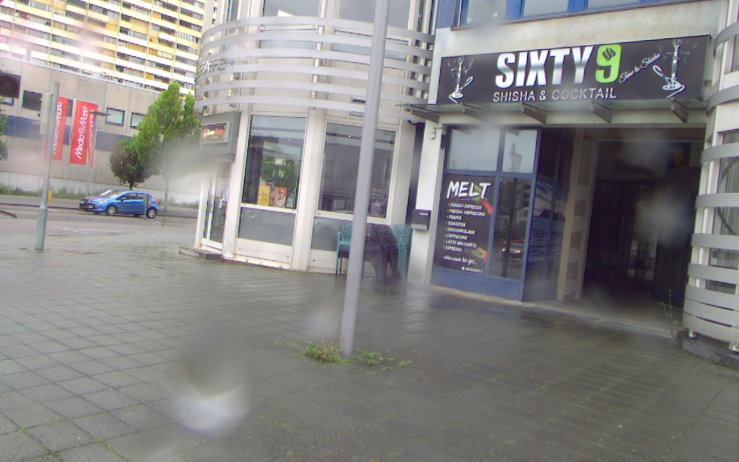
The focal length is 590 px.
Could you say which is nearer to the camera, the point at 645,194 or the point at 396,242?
the point at 396,242

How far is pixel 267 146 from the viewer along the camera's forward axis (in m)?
18.4

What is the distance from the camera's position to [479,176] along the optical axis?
11.4 meters

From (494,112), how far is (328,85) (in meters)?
3.42

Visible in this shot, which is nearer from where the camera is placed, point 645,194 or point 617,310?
point 617,310

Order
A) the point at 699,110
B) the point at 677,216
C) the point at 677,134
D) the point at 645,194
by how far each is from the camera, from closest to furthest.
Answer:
1. the point at 699,110
2. the point at 677,134
3. the point at 677,216
4. the point at 645,194

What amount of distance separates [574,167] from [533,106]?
224 centimetres

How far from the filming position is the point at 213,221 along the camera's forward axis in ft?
46.1

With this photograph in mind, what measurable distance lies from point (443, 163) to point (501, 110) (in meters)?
1.54

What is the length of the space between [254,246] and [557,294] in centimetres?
642

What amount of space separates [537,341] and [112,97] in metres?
56.4

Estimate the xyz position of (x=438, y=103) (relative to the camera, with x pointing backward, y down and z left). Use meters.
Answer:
(-11.47, -2.38, -1.34)

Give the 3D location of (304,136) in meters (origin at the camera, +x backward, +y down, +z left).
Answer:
(-12.47, -1.93, 1.40)

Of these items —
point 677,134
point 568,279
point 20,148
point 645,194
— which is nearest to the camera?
point 677,134

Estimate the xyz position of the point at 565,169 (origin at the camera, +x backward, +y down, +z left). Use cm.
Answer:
(-1198, -120, -391)

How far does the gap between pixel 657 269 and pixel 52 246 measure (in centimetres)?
1581

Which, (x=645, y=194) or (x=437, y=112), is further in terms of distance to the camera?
(x=645, y=194)

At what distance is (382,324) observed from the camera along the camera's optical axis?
7415 millimetres

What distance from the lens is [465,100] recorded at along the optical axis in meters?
11.2

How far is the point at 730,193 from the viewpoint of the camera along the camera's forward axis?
869 centimetres

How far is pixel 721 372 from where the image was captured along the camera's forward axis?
6806mm

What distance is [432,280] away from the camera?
11.8 metres

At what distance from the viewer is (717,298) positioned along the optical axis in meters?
7.26
